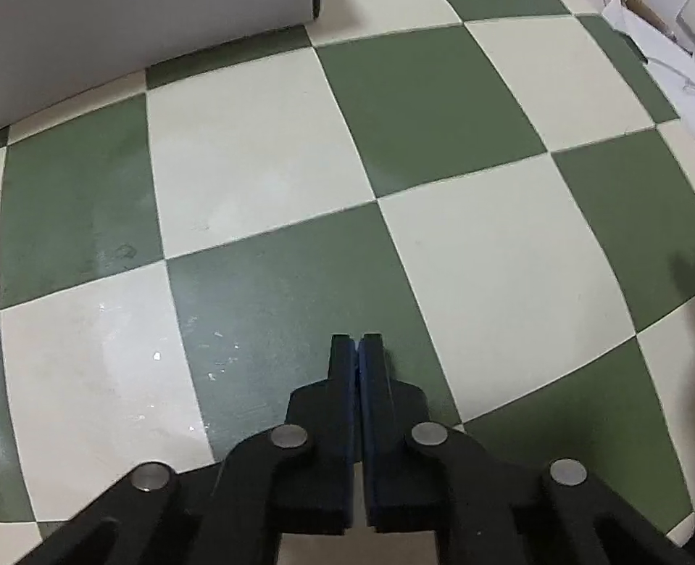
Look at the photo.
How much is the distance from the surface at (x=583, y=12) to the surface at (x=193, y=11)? 8.2 inches
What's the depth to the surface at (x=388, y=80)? 6.6 inches
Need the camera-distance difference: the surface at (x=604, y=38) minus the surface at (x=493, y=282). 1.7 inches
